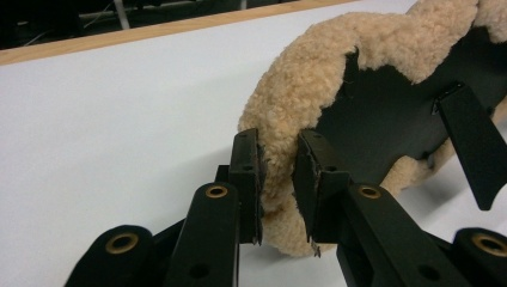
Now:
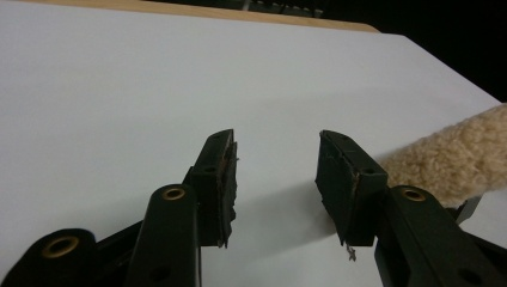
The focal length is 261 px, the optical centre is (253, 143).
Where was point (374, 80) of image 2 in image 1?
hidden
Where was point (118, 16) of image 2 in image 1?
[78, 60]
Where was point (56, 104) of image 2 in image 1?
[2, 176]
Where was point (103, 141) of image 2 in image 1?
[46, 209]
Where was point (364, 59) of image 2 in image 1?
hidden
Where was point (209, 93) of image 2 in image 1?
[167, 125]
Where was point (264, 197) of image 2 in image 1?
hidden
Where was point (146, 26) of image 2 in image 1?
[105, 64]
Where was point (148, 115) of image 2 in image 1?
[98, 166]
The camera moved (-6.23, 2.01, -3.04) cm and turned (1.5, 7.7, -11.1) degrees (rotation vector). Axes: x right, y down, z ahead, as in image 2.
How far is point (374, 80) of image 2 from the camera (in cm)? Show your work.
In image 1: hidden, so can't triangulate
Depth by eye ≈ 39.0 cm
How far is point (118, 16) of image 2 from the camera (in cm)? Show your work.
In image 1: (78, 60)
Lens distortion: small
Without the rotation = (78, 60) rotated by (-1.5, -7.7, 11.1) degrees = (46, 21)
Shift in x = 46 − 118 = -72 px
Pixels from centre = 46 − 253 = -207 px
Depth = (focal length × move right − pixels from centre × move ahead) ÷ shift = (261 × (-6.23) − (-207) × (-3.04)) ÷ (-72) = (-1626.03 − 629.28) ÷ (-72) = -2255.31 ÷ (-72) = 31.3 cm
